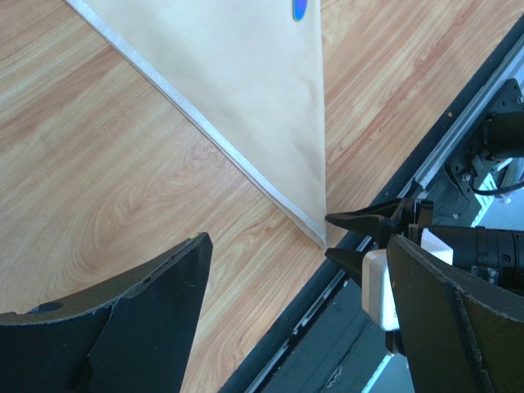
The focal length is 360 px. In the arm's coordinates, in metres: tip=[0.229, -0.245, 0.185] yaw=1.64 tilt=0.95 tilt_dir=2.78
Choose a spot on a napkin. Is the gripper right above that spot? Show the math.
Napkin: at (249, 82)
Spot straight below the gripper: (194, 213)
Error right in the image ~ 0.049 m
Error up in the image ~ 0.118 m
Image right, in the arm's axes = (cos(yaw), sin(yaw)) = (cos(1.64), sin(1.64)) = (-0.069, 0.998)
Image up, in the arm's axes = (-sin(yaw), cos(yaw)) = (-0.998, -0.069)
Move = error right * image right + error up * image up = 0.049 * (-0.069, 0.998) + 0.118 * (-0.998, -0.069) = (-0.121, 0.041) m
Goal = tip + move = (0.229, -0.245) + (-0.121, 0.041) = (0.108, -0.204) m
Length of the move = sqrt((-0.121)**2 + 0.041**2) = 0.128 m
Lined up (within 0.02 m)? 0.128 >= 0.02, so no
